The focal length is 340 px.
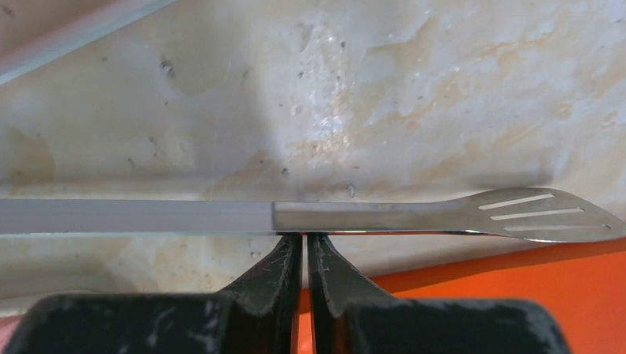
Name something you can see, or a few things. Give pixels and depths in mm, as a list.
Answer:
- slotted metal utensil [422,216]: 142 mm

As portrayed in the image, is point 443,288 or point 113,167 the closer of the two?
point 113,167

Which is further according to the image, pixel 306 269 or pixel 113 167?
pixel 113 167

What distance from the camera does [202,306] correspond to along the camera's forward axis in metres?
0.033

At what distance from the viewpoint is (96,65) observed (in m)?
0.110

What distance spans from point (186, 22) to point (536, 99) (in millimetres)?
145

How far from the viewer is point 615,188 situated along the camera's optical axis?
7.16 inches

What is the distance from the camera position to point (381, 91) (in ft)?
0.436

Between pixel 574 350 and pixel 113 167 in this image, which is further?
pixel 574 350

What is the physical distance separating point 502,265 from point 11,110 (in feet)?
0.719

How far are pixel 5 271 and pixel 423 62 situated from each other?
0.593 feet

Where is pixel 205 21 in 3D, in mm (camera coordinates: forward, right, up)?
(111, -35, 50)

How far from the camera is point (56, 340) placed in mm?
30

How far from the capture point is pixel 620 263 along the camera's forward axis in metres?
0.206

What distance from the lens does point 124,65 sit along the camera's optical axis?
111mm

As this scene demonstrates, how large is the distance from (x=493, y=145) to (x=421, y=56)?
2.24 inches

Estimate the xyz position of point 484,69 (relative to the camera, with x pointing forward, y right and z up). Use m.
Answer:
(0.138, 0.070, 0.044)

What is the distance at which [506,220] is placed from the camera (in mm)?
151
